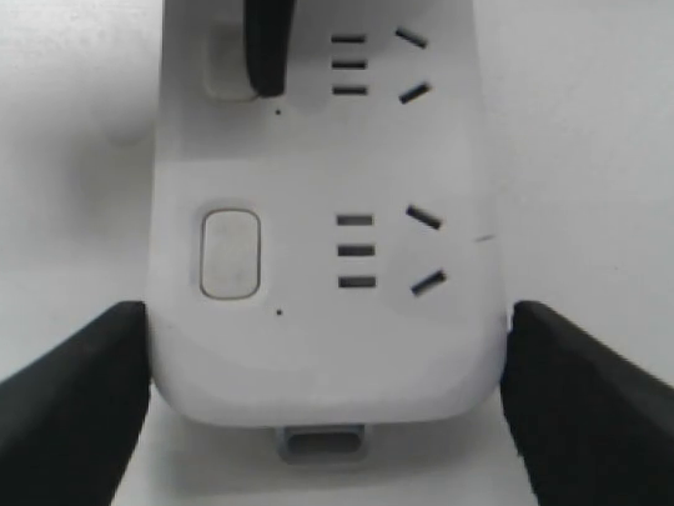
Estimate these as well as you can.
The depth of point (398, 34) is 14.0 centimeters.
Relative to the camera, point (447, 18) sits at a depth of 14.1 centimeters.
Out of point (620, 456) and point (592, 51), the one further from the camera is point (592, 51).
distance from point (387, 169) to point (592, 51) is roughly 8.9 centimeters
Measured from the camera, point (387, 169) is 13.0 centimeters away.
